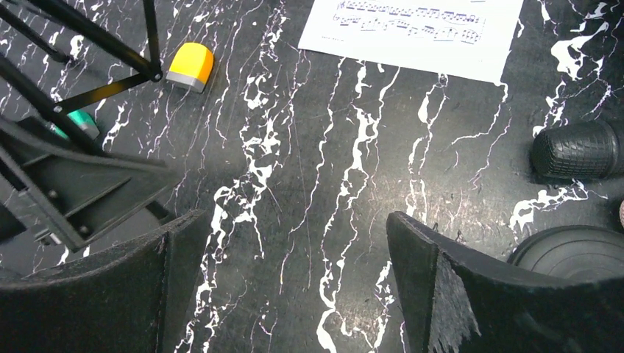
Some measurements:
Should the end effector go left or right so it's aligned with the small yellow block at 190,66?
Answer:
Left
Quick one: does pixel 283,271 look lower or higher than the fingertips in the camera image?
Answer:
Lower
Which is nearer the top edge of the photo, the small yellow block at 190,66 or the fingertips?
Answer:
The small yellow block at 190,66
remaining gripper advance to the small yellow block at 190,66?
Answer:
Roughly 25.6 centimetres
